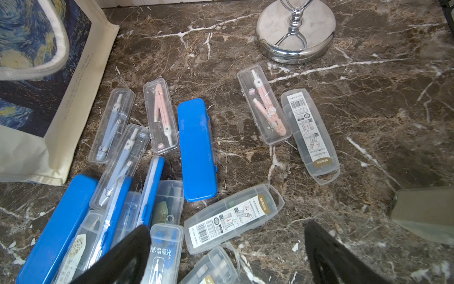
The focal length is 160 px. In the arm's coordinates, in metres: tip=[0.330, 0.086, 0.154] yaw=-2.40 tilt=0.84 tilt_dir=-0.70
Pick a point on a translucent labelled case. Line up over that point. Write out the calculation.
Translucent labelled case: pixel (115, 115)
Where the gripper would land: (239, 218)
Gap right in the picture ≈ -0.231 m
Gap up in the picture ≈ 0.160 m
Picture right, in the arm's axes = (cos(yaw), sin(yaw)) = (cos(-2.40), sin(-2.40)) = (-0.737, -0.675)
Picture up, in the arm's axes = (-sin(yaw), cos(yaw)) = (0.675, -0.737)
Move = gap right · picture right + gap up · picture up = -0.231 · (-0.737, -0.675) + 0.160 · (0.675, -0.737) = (0.278, 0.038) m
Goal = tip + move = (0.330, 0.086) + (0.278, 0.038) = (0.608, 0.124) m
Length of the move = √(0.278² + 0.038²) = 0.281 m
Lined up before moving (within 0.02 m)? 0.281 ≥ 0.02, so no
